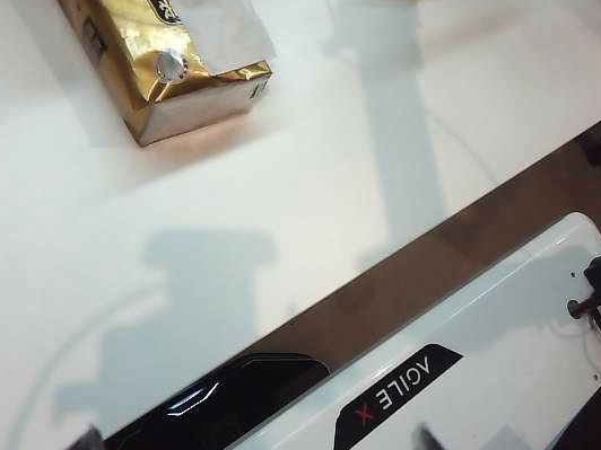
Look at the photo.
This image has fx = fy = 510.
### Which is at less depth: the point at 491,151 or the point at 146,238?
point at 146,238

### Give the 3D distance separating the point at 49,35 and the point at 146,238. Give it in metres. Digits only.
0.163

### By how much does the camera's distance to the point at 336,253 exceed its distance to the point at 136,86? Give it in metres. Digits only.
0.081

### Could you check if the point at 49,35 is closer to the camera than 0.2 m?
No

